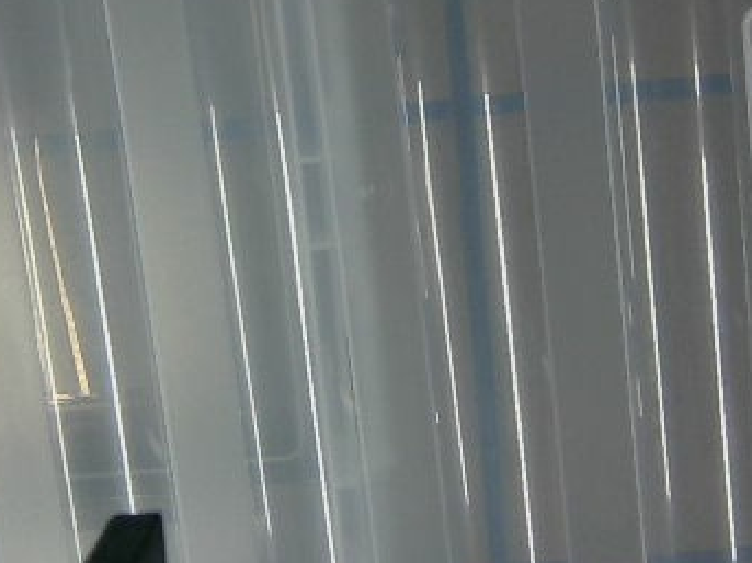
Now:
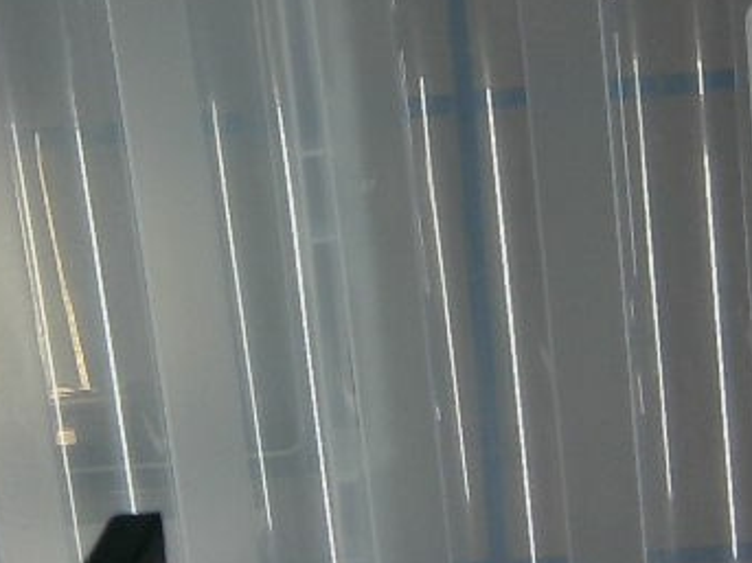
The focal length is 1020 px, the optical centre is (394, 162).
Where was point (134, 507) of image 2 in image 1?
[134, 510]
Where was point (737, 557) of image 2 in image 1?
[737, 561]
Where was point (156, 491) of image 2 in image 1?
[156, 497]
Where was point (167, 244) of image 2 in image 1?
[166, 250]
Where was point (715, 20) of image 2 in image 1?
[712, 25]
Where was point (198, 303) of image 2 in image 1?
[197, 309]
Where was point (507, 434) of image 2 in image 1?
[506, 439]
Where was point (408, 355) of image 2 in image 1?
[407, 361]
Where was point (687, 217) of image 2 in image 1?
[685, 222]
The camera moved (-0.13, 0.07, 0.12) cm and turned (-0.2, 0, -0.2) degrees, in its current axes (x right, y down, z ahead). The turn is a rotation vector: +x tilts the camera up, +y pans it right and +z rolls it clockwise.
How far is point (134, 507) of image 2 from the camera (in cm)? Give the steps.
Match in image 1: (134, 510)
Lens distortion: small
Corrected for the turn = (134, 510) rotated by (0.2, 0, 0.2) degrees = (133, 505)
Shift in y = 505 - 507 = -2 px, too small to triangulate
Depth by eye ~ 50.9 cm
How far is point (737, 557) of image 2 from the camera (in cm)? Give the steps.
Match in image 1: (737, 561)
Lens distortion: small
Corrected for the turn = (737, 561) rotated by (0.2, 0, 0.2) degrees = (735, 558)
Shift in x = 735 - 737 = -2 px, too small to triangulate
Depth by eye ~ 51.8 cm
